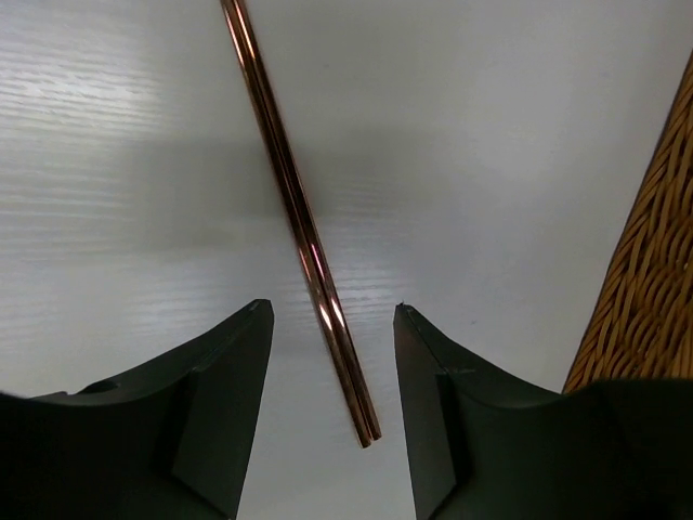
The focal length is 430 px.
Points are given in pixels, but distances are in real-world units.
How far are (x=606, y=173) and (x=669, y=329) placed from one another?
3.38 inches

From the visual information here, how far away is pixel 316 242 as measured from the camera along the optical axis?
0.599ft

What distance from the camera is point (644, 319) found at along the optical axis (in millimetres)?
230

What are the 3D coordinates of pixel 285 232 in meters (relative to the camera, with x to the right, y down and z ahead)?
(-0.025, -0.013, 0.177)

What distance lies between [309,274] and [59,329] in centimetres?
10.0

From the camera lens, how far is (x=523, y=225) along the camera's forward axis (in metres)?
0.217

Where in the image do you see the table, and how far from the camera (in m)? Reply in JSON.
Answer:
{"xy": [130, 163], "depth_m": 0.148}

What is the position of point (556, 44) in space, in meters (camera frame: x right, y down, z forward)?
(0.092, -0.096, 0.184)

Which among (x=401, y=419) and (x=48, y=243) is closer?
(x=48, y=243)

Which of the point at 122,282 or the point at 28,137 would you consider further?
the point at 122,282

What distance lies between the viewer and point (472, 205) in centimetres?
20.2

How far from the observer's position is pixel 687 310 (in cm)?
20.6

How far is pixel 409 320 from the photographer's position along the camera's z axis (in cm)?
12.1

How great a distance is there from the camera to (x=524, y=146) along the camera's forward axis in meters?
0.199

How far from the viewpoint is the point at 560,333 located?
0.259 m

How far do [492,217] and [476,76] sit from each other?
2.59 inches

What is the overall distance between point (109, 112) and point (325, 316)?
117 millimetres

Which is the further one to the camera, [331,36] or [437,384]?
[331,36]
